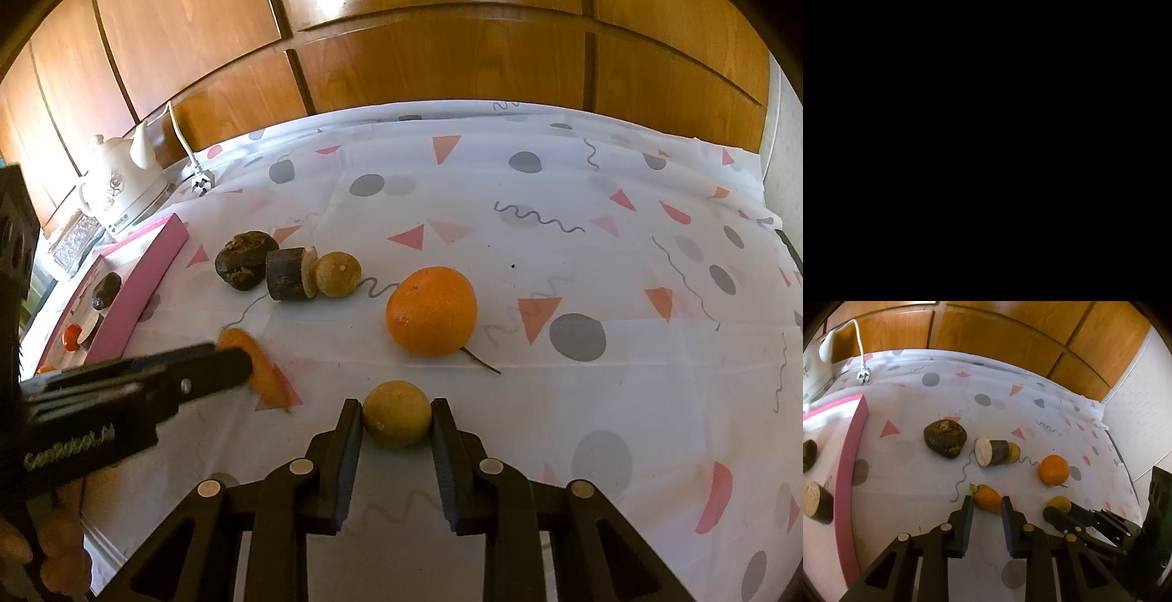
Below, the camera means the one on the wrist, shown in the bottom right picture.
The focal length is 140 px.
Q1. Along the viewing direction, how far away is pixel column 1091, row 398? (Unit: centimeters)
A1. 46.7 cm.

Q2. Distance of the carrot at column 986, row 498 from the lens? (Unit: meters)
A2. 0.124 m.

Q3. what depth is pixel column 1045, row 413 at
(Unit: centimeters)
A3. 27.8 cm.

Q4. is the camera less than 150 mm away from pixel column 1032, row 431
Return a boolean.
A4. False

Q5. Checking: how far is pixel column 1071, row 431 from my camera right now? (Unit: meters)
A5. 0.285 m.

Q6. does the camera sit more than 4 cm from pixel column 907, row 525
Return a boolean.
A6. True

